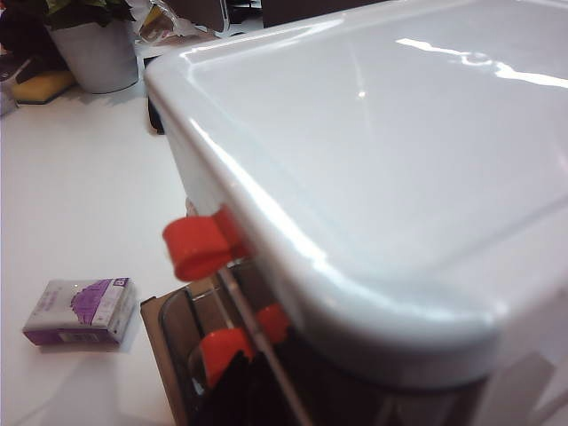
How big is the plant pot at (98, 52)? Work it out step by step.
Physical span ≈ 13.9 cm
Opposite edges: (89, 23), (101, 92)
Span in pixels = sqrt((101 - 89)^2 + (92 - 23)^2) = 70 px
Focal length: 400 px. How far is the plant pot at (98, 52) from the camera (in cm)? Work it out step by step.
Distance = focal length * physical span / span in pixels = 400 * 13.9 / 70 = 79.4 cm
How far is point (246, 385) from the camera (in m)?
0.091
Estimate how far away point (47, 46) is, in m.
0.852
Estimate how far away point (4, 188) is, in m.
0.561
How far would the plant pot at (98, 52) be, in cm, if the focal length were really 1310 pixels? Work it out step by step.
Distance = focal length * physical span / span in pixels = 1310 * 13.9 / 70 = 260.1 cm
